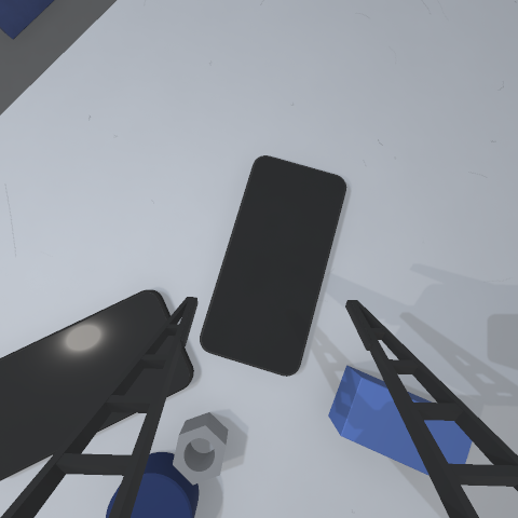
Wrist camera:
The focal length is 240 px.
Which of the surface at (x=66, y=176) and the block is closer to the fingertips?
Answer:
The block.
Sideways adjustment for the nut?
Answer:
Left 1.8 inches.
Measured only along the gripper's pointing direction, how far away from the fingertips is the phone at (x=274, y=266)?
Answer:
2.5 inches.
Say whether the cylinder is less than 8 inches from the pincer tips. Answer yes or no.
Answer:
Yes.
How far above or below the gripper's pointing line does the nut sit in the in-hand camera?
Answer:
Down 5.1 inches.
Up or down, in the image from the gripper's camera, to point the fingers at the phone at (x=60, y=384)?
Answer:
Down.
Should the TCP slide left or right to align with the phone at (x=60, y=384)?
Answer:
Left.
